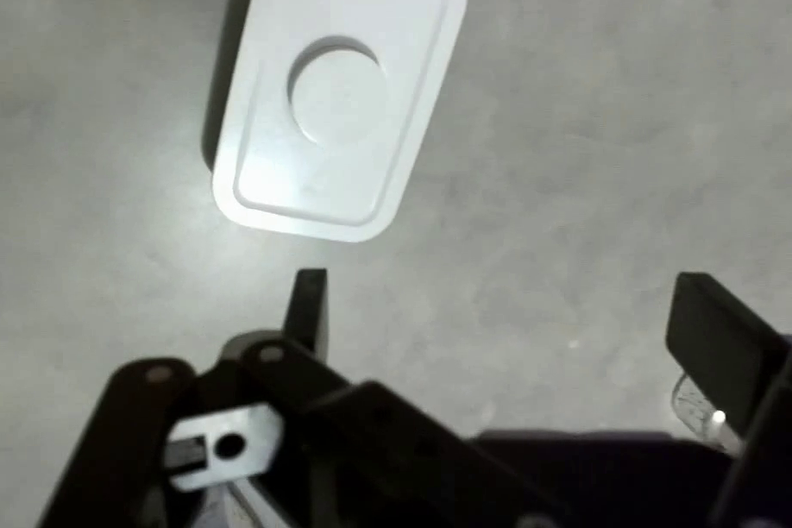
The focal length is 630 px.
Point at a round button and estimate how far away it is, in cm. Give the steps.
Position in the image: (337, 87)
Endpoints: (291, 104), (387, 88)
Size in the image = √((387 − 291)² + (104 − 88)²) = 97 px
True size ≈ 5.4 cm
Distance = focal length × true size / size in the image = 630 × 5.4 / 97 = 35.1 cm
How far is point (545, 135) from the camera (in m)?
0.407
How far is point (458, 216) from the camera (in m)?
0.414
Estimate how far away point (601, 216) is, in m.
0.449
